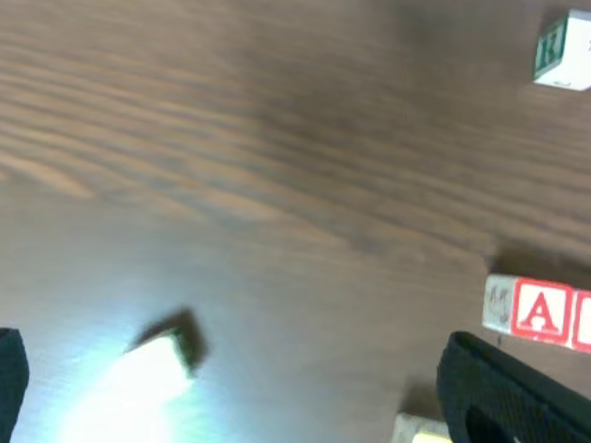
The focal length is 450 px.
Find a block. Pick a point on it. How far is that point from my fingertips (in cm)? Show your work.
Where the fingertips would meet: pixel (224, 353), depth ≈ 9.5 cm
Block: pixel (580, 42), depth ≈ 24.9 cm
Forward = object depth - fingertip depth = 24.9 - 9.5 = 15.4 cm
Right of the fingertips ≈ 19.8 cm
Down from the fingertips ≈ -11.9 cm
Straight-line distance = √(forward² + right² + down²) = √(15.4² + 19.8² + (-11.9)²) = 27.8 cm
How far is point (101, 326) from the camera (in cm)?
27.6
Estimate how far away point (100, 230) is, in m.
0.284
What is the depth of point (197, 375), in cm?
26.9
